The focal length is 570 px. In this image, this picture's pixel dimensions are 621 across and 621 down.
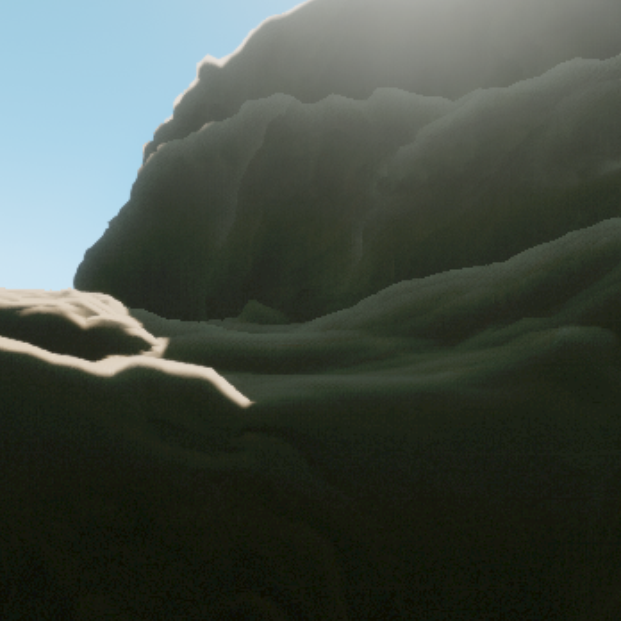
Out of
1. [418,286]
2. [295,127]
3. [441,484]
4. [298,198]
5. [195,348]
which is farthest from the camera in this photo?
[295,127]

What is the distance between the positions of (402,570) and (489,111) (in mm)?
20713

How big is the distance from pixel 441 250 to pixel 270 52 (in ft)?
109

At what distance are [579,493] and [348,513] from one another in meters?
3.18

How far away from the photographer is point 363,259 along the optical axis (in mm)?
25468

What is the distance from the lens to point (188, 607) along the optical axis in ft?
31.0

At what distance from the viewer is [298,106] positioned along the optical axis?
1201 inches

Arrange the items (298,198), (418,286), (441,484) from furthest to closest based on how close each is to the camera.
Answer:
(298,198) → (418,286) → (441,484)

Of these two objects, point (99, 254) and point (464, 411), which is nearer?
point (464, 411)

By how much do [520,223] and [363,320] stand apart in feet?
33.8

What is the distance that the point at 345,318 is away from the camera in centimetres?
1574

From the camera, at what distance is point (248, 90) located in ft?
175

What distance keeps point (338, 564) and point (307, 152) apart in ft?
74.5

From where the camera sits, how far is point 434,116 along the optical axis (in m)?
33.0

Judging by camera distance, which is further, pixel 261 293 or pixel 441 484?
pixel 261 293

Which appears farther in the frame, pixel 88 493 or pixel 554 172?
pixel 554 172

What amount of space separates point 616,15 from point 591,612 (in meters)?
54.7

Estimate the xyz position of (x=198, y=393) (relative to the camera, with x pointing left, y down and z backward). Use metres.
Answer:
(1.61, 1.19, -7.97)

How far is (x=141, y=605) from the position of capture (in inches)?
363

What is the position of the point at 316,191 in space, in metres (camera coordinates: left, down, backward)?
(-0.11, -5.25, -28.03)

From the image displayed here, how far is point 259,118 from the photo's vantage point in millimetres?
30715

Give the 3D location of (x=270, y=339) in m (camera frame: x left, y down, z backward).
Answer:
(0.98, 0.73, -13.41)

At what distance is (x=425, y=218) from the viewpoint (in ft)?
79.7
